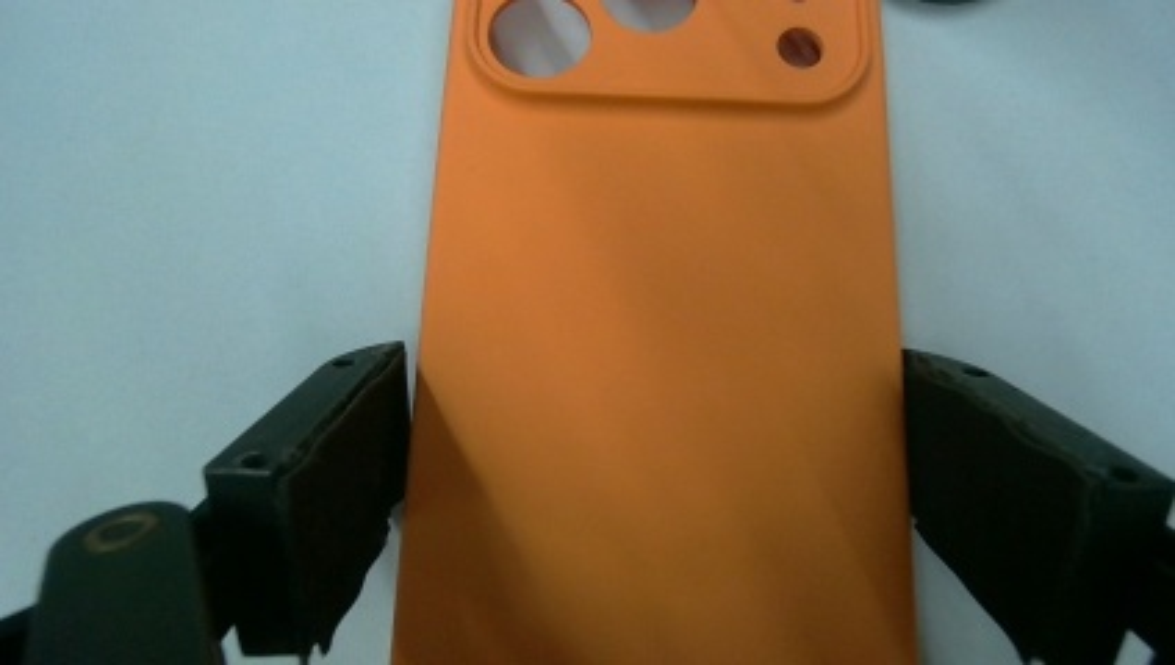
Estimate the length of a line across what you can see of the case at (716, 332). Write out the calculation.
True span ≈ 6.4 cm
Endpoints: (422, 332), (899, 332)
Span in the image = 899 - 422 = 477 px
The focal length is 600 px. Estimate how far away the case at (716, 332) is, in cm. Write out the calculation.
Depth = focal length × true span / span in the image = 600 × 6.4 / 477 = 8.1 cm
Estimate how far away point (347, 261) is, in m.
0.106
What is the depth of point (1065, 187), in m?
0.108
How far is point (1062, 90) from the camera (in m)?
0.112
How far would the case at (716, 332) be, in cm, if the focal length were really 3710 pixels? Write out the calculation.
Depth = focal length × true span / span in the image = 3710 × 6.4 / 477 = 49.8 cm
